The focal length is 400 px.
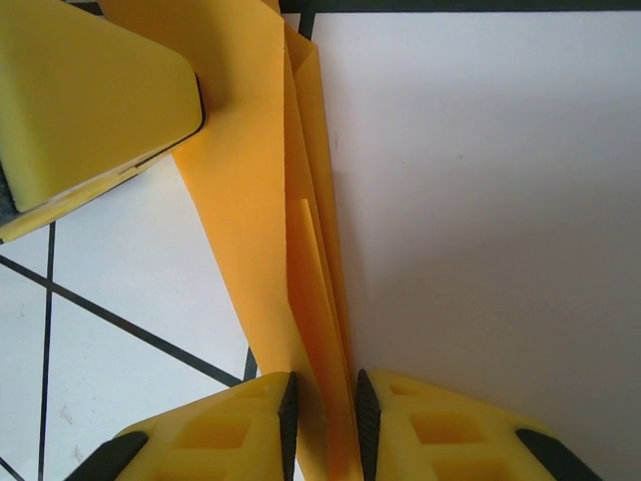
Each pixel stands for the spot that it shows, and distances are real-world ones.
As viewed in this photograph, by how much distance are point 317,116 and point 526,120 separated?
4.3 centimetres

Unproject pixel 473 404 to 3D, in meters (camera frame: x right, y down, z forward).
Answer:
(0.028, 0.029, 0.071)

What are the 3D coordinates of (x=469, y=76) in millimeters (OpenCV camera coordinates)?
(29, -33, 77)

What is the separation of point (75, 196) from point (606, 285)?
0.102 meters

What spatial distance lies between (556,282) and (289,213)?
0.054 metres

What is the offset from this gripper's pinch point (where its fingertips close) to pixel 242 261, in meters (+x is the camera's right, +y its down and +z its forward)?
(-0.022, -0.030, 0.007)

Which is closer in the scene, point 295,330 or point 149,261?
point 295,330

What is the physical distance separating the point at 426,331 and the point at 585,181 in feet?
0.136

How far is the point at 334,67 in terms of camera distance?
90 millimetres

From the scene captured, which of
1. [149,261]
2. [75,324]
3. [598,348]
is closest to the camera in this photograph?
[598,348]

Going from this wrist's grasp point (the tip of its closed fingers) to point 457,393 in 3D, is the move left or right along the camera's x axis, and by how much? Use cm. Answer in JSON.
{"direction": "right", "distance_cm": 2.7}

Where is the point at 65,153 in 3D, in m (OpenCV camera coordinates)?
(-0.040, -0.014, 0.062)

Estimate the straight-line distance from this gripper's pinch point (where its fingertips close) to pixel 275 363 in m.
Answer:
0.014

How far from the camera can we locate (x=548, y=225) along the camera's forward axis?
0.073 m

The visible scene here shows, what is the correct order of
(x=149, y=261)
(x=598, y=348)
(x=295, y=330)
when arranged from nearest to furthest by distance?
(x=598, y=348), (x=295, y=330), (x=149, y=261)

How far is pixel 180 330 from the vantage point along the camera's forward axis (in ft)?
0.399

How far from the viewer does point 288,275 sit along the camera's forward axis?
9.0 cm

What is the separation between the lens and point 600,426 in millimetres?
72

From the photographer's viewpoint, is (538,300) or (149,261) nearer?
(538,300)

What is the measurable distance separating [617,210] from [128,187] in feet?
0.421

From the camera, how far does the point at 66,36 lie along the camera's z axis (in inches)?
2.41

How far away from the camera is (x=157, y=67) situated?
76mm

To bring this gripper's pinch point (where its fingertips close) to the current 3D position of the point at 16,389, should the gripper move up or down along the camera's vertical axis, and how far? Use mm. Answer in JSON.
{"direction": "down", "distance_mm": 31}

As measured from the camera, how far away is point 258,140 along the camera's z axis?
0.301 ft

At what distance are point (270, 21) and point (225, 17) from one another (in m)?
0.013

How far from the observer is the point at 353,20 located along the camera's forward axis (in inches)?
3.41

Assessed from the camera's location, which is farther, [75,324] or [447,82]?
[75,324]
